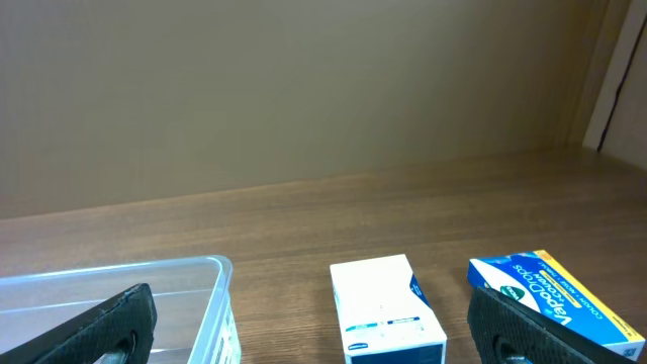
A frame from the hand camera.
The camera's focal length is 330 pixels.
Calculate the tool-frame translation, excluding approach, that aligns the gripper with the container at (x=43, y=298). left 238mm / down 136mm
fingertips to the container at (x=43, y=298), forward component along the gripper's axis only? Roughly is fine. 138mm
